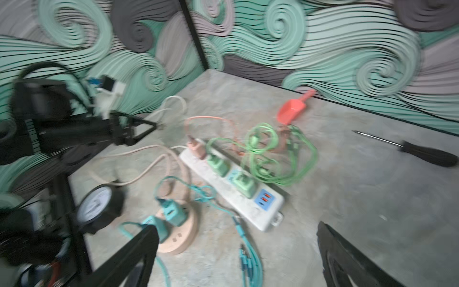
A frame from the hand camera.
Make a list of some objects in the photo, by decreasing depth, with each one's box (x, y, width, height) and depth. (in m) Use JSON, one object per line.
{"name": "red plastic scoop", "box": [277, 89, 39, 36], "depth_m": 0.491}
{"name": "black round gauge", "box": [76, 184, 48, 50], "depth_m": 0.419}
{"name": "pink plug", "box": [187, 135, 20, 25], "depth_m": 0.410}
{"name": "teal cable", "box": [118, 221, 53, 66], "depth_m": 0.405}
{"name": "green cable", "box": [206, 123, 112, 63], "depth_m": 0.383}
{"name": "green plug", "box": [207, 154, 23, 23], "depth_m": 0.361}
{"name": "round wooden power strip", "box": [155, 200, 43, 55], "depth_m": 0.329}
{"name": "white power strip", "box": [180, 149, 104, 82], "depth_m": 0.324}
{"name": "teal plug", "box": [156, 198, 31, 28], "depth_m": 0.316}
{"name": "green plug", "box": [234, 171, 23, 28], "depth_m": 0.315}

